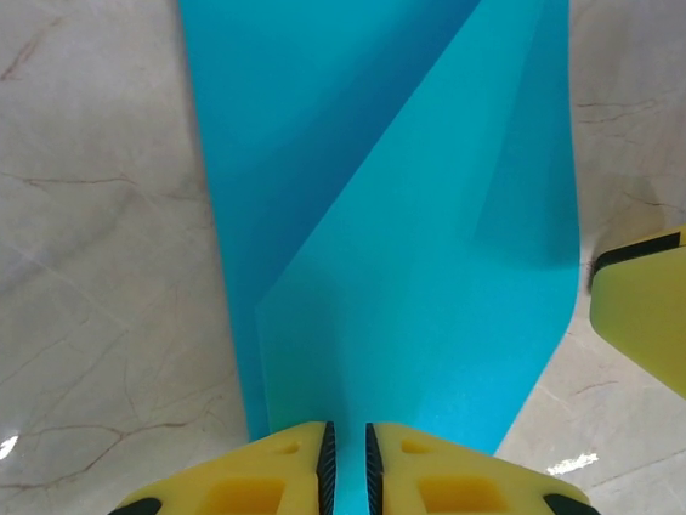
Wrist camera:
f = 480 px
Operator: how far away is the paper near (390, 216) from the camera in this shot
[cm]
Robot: 10.5 cm
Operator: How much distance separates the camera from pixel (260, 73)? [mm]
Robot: 91 mm
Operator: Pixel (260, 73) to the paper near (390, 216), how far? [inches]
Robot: 1.6 in
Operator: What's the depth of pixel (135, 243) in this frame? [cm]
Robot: 8.9 cm
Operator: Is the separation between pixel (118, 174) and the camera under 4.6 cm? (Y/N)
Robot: N
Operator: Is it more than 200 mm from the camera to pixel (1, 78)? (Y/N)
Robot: N
